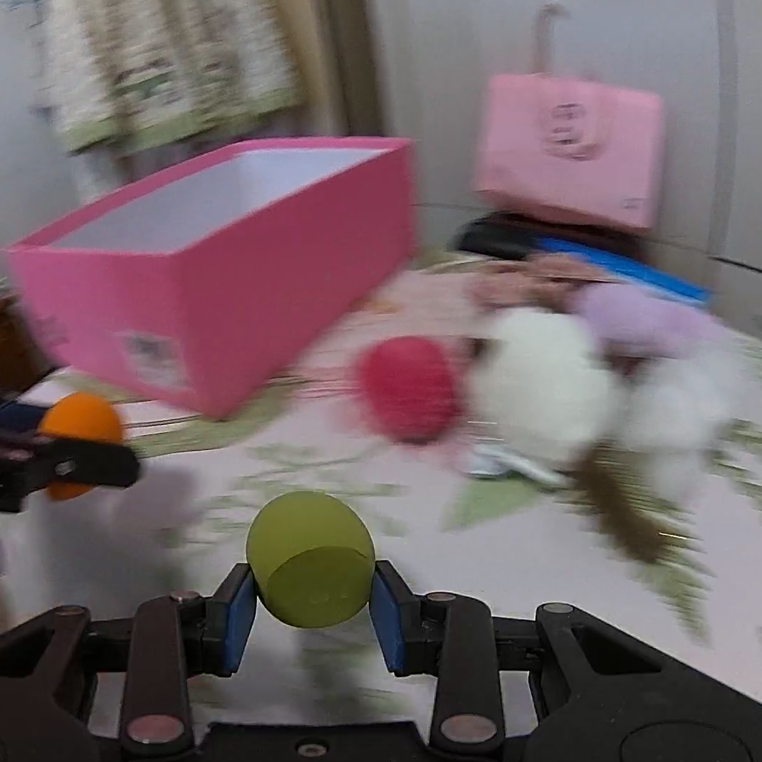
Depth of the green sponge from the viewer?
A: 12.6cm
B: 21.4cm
A
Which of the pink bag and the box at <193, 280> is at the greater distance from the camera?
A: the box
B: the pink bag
B
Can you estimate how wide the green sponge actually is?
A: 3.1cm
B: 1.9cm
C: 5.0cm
A
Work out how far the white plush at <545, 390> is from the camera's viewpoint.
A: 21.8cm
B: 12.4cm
A
